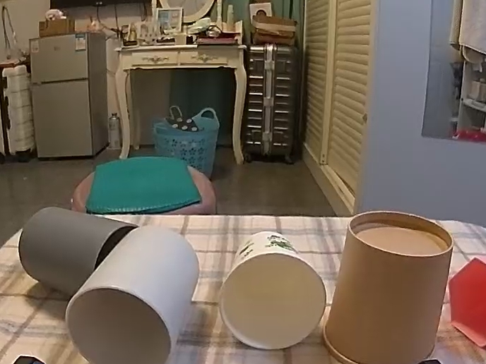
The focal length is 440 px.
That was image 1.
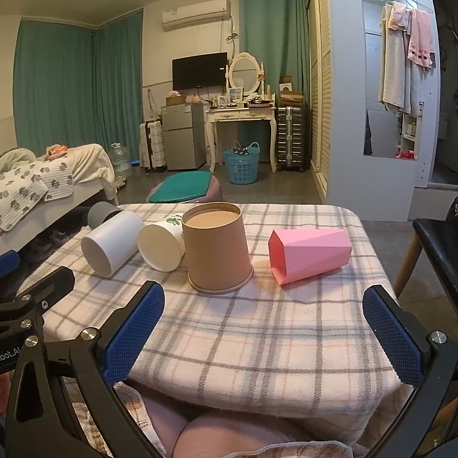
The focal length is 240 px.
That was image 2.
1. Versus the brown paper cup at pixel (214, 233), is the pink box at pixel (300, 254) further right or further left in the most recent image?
Right
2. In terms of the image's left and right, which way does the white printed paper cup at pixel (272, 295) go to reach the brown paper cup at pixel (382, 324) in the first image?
Right
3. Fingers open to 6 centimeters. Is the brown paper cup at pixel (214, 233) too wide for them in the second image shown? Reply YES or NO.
YES
